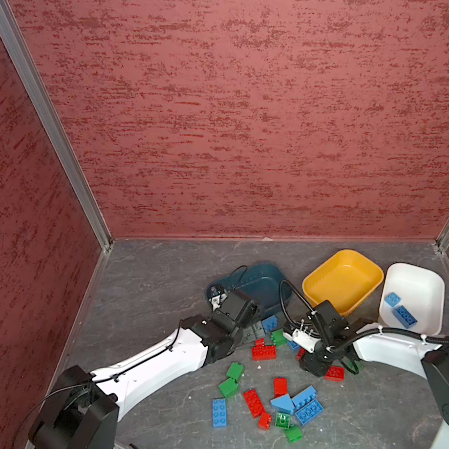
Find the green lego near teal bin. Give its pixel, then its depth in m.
(277, 338), 0.974 m
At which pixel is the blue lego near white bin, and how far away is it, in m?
(400, 312), 1.029 m
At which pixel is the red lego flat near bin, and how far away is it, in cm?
(261, 351), 95.5 cm
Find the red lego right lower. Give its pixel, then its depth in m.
(336, 374), 0.917 m
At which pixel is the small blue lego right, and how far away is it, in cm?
(392, 298), 106.2 cm
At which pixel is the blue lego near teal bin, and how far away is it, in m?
(270, 324), 1.003 m
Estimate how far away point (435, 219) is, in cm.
119.7
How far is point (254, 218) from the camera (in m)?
1.19
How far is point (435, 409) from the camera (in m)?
0.88
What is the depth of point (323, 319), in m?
0.77
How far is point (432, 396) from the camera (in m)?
0.90
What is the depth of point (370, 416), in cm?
86.8
